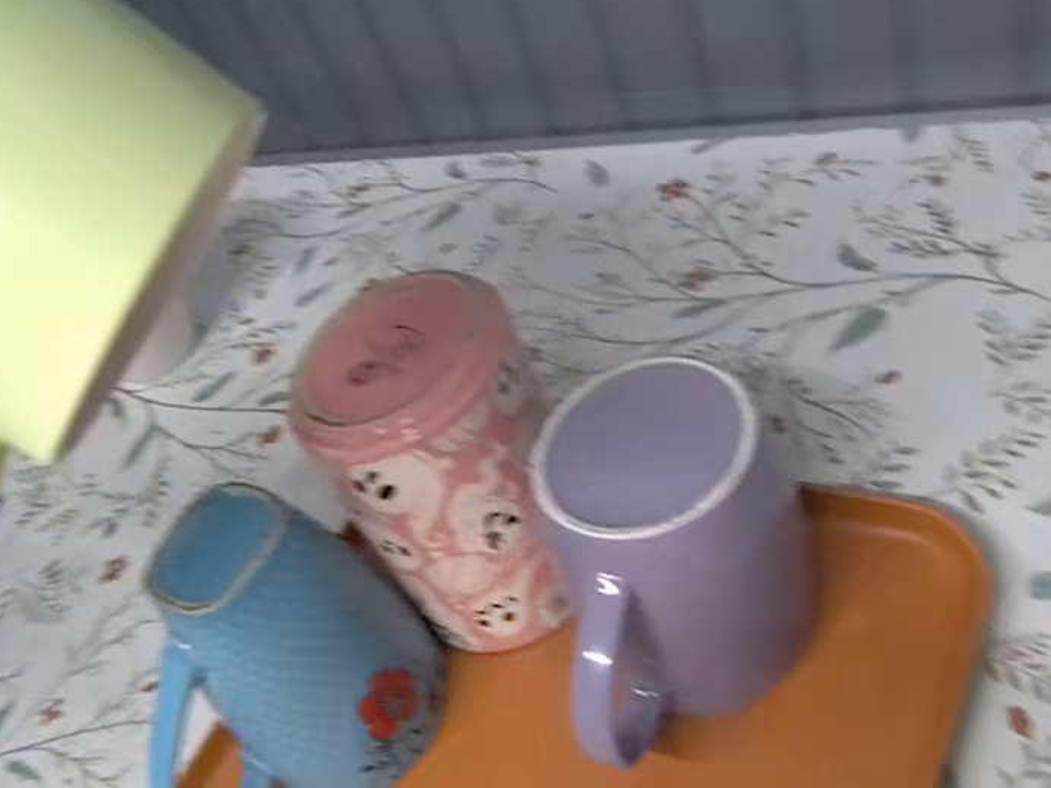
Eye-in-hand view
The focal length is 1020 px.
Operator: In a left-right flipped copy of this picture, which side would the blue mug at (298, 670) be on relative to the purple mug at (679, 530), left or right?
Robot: right
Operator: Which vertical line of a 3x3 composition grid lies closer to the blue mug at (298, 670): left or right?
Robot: left
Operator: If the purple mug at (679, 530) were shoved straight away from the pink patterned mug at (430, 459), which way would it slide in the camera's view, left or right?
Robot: right
